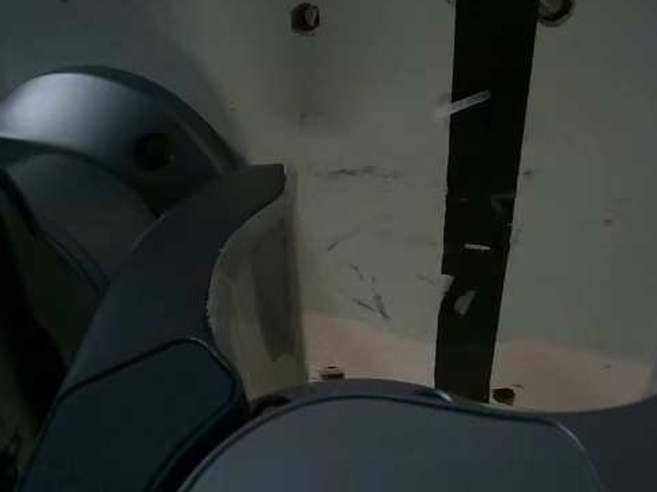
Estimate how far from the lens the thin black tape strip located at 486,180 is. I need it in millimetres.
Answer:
Somewhere near 163 millimetres.
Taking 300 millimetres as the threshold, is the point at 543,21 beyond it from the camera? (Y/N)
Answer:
N
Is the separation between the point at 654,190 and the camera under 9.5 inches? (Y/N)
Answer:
Y
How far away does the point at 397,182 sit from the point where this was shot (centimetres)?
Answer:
Looks like 16.9 centimetres.
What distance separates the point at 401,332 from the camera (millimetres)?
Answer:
It's 201 millimetres away.
